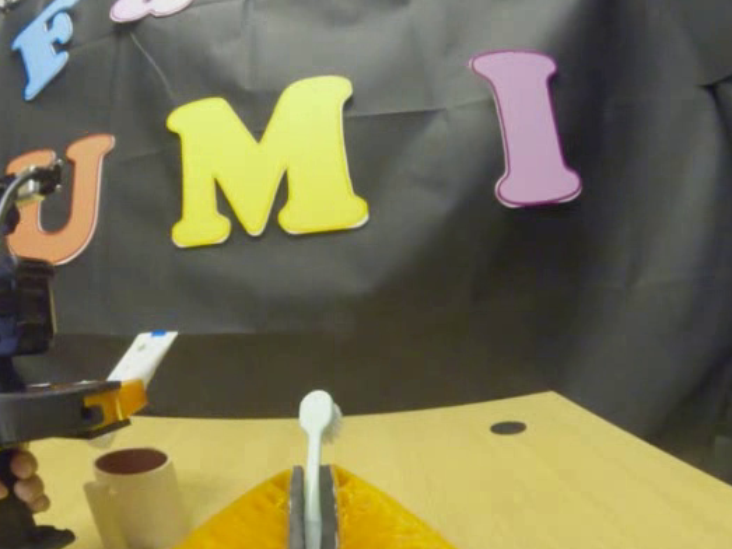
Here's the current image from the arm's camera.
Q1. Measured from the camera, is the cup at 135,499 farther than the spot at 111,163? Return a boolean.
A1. False

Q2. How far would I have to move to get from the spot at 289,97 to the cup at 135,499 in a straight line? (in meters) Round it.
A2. About 0.73 meters.

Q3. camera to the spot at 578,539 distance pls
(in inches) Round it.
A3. 12 inches from the camera.

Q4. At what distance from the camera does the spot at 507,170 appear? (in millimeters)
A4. Looks like 687 millimeters.

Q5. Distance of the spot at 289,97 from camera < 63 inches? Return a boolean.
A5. True

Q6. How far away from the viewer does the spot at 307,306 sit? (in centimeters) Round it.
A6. About 73 centimeters from the camera.

